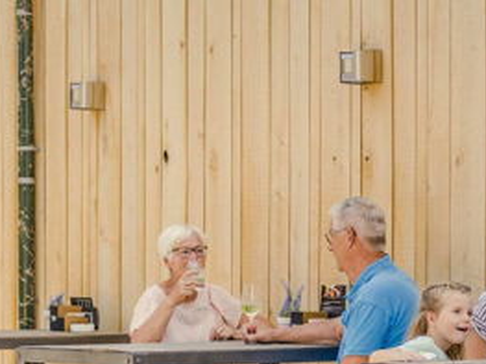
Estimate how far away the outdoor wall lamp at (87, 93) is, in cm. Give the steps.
Edges: (68, 95), (105, 95)
True size ≈ 16.2 cm
Size in the image = 105 − 68 = 37 px
Focal length ≈ 1840 px
Distance = focal length × true size / size in the image = 1840 × 16.2 / 37 = 805.6 cm
